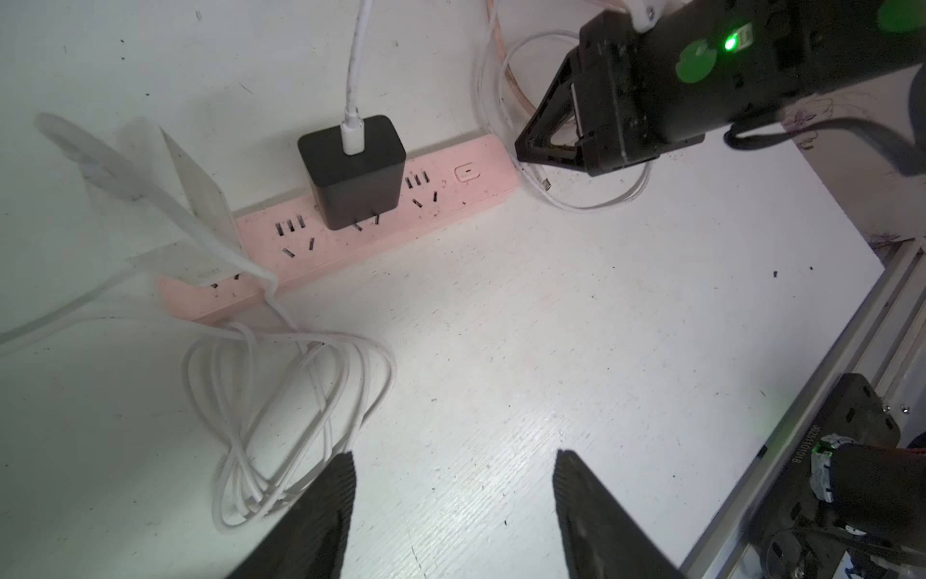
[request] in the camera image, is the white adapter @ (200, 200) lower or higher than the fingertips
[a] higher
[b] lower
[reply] a
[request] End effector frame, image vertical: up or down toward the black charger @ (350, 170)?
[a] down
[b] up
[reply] b
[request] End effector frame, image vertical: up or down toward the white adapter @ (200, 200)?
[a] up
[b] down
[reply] a
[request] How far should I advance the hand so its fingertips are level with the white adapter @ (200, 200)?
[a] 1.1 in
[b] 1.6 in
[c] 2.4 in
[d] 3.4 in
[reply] d
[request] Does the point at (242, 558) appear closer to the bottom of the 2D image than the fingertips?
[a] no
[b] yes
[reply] b
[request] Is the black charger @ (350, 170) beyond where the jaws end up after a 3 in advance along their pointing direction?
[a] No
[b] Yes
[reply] b
